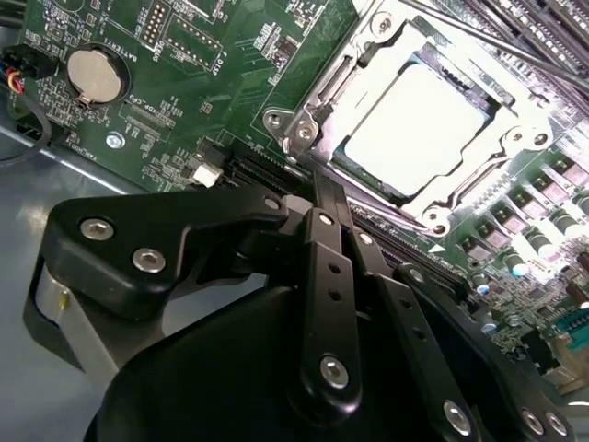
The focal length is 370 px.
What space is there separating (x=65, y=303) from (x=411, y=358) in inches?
2.85

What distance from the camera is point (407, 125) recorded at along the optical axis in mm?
141

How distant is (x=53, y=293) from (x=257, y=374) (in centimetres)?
4.5

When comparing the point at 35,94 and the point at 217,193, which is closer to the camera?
the point at 217,193

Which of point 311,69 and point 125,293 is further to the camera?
point 311,69

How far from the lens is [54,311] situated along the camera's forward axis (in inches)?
2.98

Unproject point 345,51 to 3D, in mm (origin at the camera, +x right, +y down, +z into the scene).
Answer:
(19, -60, 130)

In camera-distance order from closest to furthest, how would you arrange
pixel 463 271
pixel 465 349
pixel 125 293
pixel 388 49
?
pixel 125 293
pixel 465 349
pixel 388 49
pixel 463 271

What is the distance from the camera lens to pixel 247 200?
111 millimetres

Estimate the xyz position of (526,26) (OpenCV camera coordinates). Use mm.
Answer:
(81, -67, 125)

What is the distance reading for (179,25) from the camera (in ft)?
0.434

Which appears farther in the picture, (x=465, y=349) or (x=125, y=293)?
(x=465, y=349)

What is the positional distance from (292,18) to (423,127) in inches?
2.51

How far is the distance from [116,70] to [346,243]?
10.8 cm

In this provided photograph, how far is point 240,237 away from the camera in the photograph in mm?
108

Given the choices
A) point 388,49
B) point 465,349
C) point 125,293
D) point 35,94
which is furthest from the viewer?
point 35,94

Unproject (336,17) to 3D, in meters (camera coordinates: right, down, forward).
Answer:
(0.015, -0.071, 0.129)

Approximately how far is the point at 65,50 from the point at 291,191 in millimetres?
105

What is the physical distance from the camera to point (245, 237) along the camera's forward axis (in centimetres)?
10.8

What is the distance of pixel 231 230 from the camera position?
10.2cm

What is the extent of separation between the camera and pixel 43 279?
7.4 centimetres

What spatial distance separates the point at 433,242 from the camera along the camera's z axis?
182 mm
